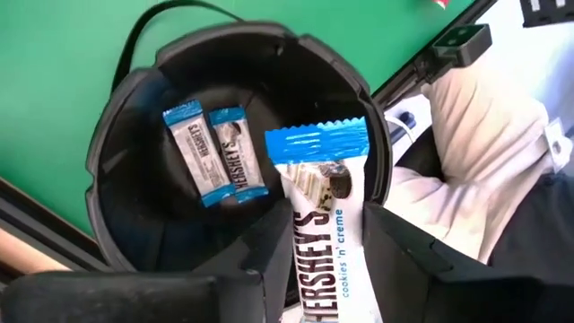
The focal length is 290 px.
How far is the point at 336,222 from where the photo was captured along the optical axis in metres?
0.10

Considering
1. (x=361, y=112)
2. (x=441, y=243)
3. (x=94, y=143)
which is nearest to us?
(x=441, y=243)

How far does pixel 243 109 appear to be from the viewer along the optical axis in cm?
26.8

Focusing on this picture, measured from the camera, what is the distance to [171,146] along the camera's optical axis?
25.3 centimetres

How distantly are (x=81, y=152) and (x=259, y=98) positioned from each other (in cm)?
15.6

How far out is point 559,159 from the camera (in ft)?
2.01

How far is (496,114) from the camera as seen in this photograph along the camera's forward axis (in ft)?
1.92

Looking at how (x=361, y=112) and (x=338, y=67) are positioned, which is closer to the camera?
(x=338, y=67)

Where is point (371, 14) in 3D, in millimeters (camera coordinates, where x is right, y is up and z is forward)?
(89, 161, 311)

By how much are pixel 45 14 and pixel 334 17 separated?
0.24 m

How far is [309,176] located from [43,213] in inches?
9.90

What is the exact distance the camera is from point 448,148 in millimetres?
636

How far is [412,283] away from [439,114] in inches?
25.66

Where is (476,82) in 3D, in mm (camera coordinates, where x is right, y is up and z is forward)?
(374, 164, 575)

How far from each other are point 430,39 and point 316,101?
8.72 inches

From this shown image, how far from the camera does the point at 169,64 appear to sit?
0.456ft

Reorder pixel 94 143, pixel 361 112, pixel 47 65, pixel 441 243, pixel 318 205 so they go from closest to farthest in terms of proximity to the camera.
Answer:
pixel 441 243
pixel 318 205
pixel 94 143
pixel 361 112
pixel 47 65

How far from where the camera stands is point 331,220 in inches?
3.78

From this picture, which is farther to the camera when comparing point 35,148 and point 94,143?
point 35,148

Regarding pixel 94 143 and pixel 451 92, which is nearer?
pixel 94 143

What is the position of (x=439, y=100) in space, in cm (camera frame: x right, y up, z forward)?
(32.0, 13.7, 61.5)

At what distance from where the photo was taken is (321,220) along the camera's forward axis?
0.316 feet

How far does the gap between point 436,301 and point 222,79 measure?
22.8 cm
